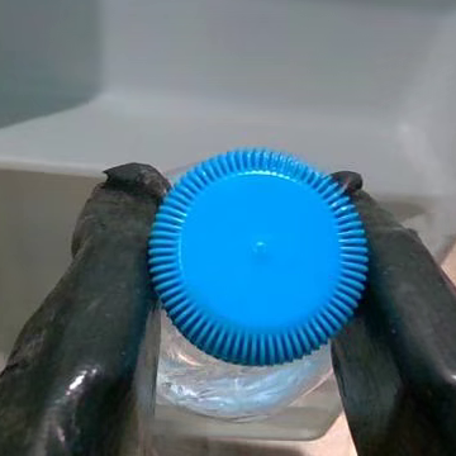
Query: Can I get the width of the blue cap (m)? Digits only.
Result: 0.030
